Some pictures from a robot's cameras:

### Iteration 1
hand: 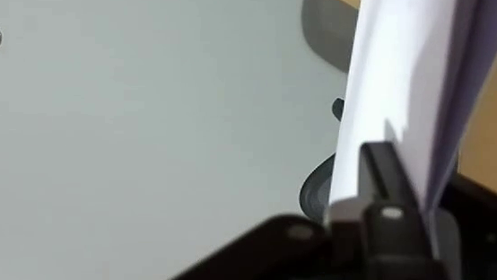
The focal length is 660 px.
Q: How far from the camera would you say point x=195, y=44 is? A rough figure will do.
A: ~170 cm

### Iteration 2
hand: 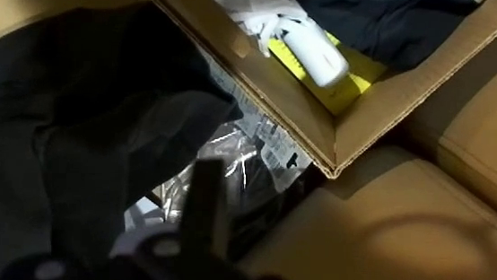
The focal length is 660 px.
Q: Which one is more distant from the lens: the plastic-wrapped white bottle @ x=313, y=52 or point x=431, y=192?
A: the plastic-wrapped white bottle @ x=313, y=52
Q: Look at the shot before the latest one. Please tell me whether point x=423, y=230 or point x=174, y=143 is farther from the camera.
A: point x=174, y=143
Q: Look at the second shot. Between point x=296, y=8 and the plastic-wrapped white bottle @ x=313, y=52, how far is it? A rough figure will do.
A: ~4 cm
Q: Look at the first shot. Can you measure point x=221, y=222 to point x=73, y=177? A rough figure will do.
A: ~41 cm
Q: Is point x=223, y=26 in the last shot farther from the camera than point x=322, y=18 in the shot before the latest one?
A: no
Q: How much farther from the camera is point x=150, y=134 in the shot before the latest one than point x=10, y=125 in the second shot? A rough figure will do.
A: 124 cm
